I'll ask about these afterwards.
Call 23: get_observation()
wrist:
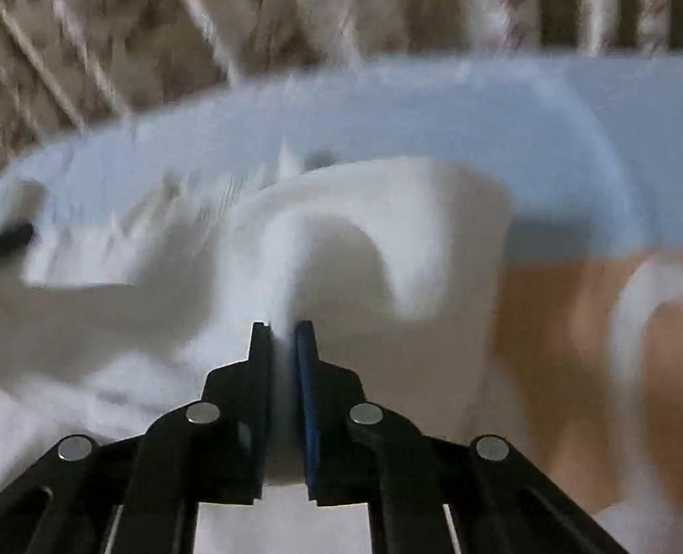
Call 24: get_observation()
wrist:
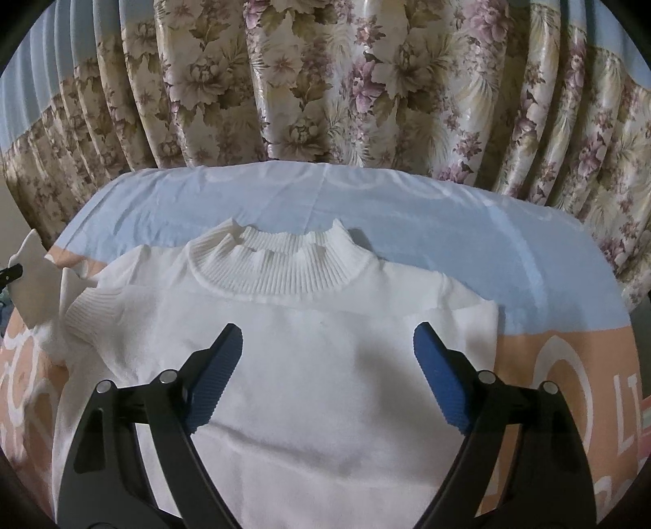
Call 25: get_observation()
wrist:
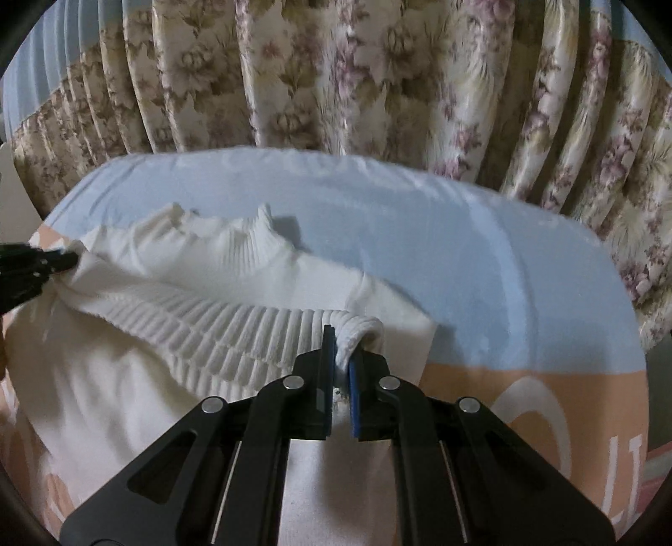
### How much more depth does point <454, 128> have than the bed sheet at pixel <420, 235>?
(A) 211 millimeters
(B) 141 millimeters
(B) 141 millimeters

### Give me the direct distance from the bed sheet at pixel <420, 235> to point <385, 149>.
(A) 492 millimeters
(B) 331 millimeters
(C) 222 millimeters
(B) 331 millimeters

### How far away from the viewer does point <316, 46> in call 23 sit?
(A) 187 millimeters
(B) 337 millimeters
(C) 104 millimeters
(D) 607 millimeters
(D) 607 millimeters

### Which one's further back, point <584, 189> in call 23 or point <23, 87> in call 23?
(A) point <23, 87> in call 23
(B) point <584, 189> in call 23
(A) point <23, 87> in call 23

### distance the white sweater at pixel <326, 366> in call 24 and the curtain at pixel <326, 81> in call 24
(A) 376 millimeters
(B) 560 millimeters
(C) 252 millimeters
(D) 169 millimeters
(B) 560 millimeters

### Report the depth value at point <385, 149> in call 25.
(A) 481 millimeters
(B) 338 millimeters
(A) 481 millimeters

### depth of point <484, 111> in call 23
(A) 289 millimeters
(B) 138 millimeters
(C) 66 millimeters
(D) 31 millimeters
(A) 289 millimeters

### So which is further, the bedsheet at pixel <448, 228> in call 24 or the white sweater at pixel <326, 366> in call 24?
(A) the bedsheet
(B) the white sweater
(A) the bedsheet

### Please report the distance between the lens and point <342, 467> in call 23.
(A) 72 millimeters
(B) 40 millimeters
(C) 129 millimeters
(A) 72 millimeters

